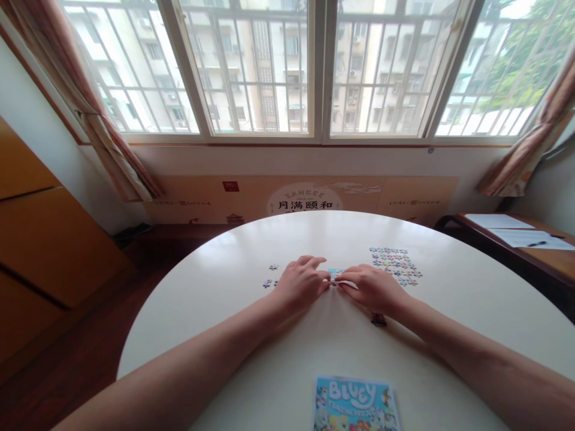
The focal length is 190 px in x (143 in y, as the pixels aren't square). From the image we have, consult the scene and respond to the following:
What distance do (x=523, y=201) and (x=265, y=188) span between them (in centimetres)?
185.5

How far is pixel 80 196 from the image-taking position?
149.4 centimetres

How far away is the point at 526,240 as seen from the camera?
853 millimetres

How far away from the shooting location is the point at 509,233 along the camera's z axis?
933 mm

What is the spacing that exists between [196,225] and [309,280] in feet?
5.09

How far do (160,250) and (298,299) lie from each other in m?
1.52

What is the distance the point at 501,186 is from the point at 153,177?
96.23 inches

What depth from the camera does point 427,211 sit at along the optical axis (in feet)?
4.83

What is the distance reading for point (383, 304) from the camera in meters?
0.28

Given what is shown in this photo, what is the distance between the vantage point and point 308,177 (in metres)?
1.37

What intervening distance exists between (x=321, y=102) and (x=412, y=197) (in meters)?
1.09

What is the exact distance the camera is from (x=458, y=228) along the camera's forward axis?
113.6cm

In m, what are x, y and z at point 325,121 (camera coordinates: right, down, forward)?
(0.245, -0.777, 1.179)

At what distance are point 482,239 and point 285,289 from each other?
1267 millimetres

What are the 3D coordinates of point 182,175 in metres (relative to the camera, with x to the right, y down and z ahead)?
(-0.719, -0.374, 1.451)

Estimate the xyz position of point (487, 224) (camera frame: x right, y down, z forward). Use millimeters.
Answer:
(1250, 76, 1041)

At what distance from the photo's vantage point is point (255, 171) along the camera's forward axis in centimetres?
136.5

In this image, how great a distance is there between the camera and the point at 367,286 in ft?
0.99
